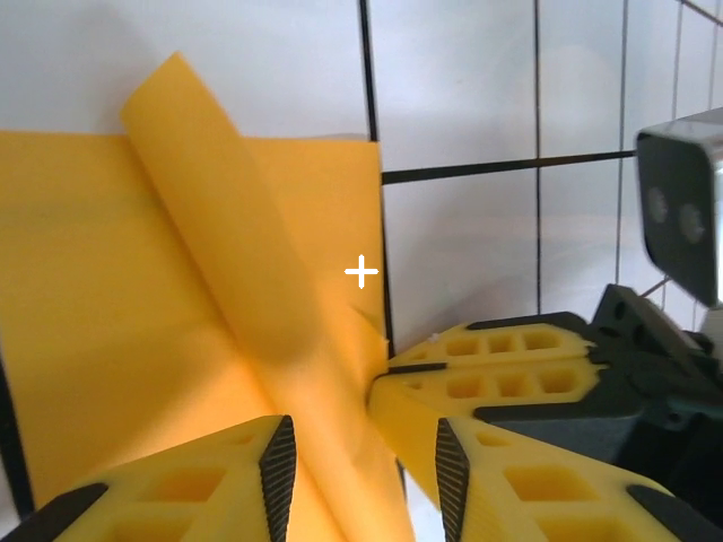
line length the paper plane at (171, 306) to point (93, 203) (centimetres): 2.7
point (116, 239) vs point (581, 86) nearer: point (116, 239)
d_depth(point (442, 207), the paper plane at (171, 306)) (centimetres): 5.9
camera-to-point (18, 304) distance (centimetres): 8.2
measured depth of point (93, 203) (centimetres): 8.8
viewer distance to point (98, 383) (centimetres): 9.2
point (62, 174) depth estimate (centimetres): 8.4
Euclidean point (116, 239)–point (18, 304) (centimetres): 2.1
